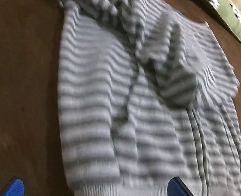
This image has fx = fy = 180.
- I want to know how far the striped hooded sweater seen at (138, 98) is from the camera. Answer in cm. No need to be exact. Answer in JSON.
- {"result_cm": 23}
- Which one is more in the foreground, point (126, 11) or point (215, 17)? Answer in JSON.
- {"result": "point (126, 11)"}
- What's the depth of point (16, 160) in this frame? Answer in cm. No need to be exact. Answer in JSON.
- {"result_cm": 13}
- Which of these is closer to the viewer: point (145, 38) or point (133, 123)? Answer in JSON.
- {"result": "point (133, 123)"}
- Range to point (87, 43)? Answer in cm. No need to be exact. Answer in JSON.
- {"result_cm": 23}
